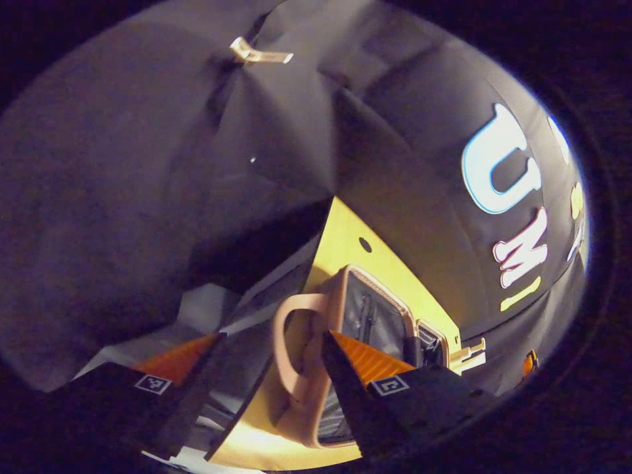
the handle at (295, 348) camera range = 0.218 m
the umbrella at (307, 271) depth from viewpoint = not visible
